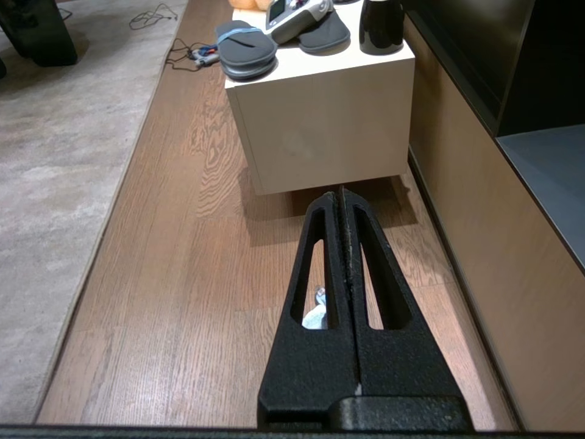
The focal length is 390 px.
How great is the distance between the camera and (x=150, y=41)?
80.98 inches

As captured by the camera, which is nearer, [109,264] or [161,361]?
[161,361]

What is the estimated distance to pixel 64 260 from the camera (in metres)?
1.073

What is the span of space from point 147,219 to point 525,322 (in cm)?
97.0

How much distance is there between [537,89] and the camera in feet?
1.828

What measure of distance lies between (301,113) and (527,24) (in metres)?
0.437

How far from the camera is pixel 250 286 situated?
93.2cm

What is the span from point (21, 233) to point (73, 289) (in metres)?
0.333

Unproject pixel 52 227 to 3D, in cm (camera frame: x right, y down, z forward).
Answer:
(-71.1, 2.4, 117.1)

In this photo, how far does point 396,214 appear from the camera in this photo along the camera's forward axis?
1021 mm

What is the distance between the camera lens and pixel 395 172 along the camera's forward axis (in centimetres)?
97.1

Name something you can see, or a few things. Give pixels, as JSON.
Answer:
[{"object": "cloth", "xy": [317, 314]}]

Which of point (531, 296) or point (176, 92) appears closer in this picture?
point (531, 296)

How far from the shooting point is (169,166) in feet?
4.285

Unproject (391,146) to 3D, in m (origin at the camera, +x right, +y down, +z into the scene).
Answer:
(0.229, -0.172, 0.909)

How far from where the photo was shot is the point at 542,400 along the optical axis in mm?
558

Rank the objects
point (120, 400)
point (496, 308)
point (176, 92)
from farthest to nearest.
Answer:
point (176, 92)
point (120, 400)
point (496, 308)

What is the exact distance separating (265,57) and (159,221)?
1.921 ft
